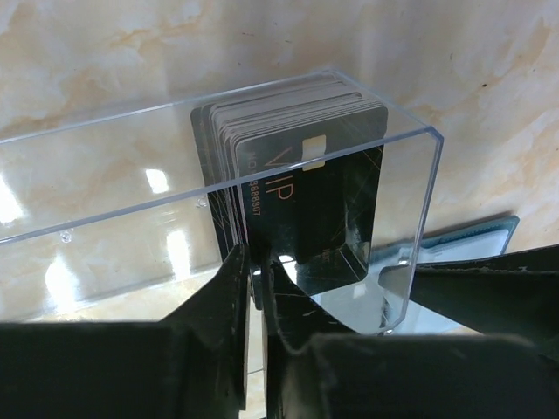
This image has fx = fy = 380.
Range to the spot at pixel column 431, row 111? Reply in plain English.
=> I'd estimate 18.3 cm.
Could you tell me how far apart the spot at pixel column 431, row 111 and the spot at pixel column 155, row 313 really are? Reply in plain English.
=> Best guess: 17.6 cm.
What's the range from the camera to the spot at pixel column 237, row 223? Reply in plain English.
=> Roughly 14.1 cm.
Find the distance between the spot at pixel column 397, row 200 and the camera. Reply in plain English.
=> Approximately 21.2 cm.
